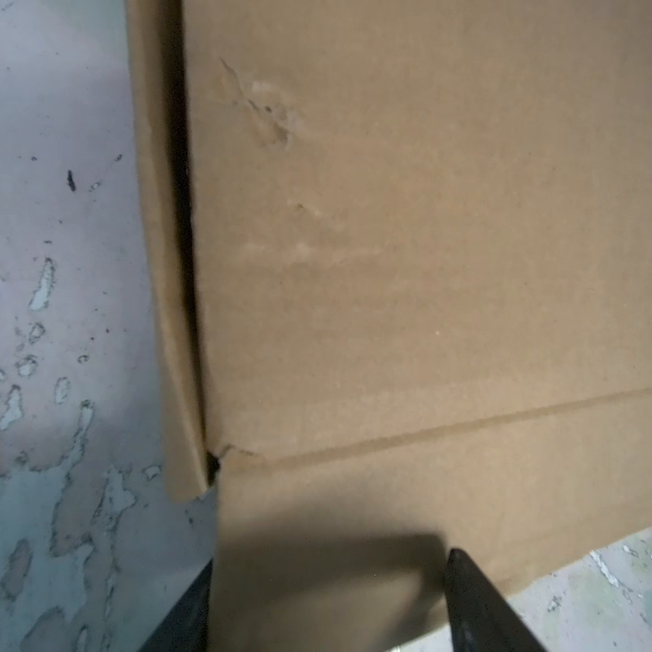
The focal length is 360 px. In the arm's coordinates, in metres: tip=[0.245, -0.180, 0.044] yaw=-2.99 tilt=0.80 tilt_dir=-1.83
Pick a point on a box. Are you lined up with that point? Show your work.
Box: at (485, 302)
Going straight down, the gripper lands at: (337, 556)
Gap right in the image ≈ 0.033 m
Gap up in the image ≈ 0.062 m
Image right, in the arm's axes = (cos(yaw), sin(yaw)) = (cos(-2.99), sin(-2.99)) = (-0.989, -0.151)
Image up, in the arm's axes = (-sin(yaw), cos(yaw)) = (0.151, -0.989)
Move = gap right × image right + gap up × image up = 0.033 × (-0.989, -0.151) + 0.062 × (0.151, -0.989) = (-0.023, -0.066) m
Target = tip + move = (0.245, -0.180) + (-0.023, -0.066) = (0.222, -0.246) m
Length of the move = √((-0.023)² + (-0.066)²) = 0.070 m
Lined up (within 0.02 m)? 0.070 ≥ 0.02, so no
